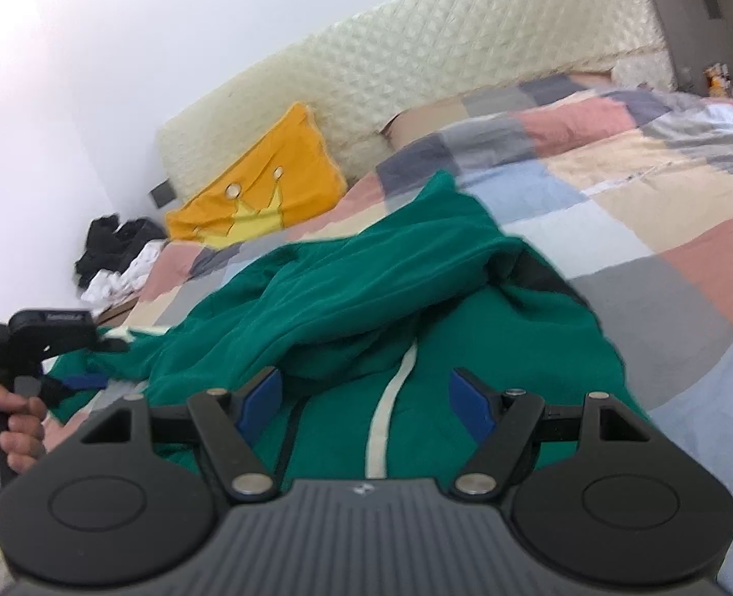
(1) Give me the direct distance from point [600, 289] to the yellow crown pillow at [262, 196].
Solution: About 89.7 cm.
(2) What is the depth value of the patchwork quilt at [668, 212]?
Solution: About 35.1 cm.
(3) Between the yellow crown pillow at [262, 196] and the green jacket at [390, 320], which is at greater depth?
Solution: The yellow crown pillow.
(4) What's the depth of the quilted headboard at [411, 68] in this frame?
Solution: About 92.3 cm.
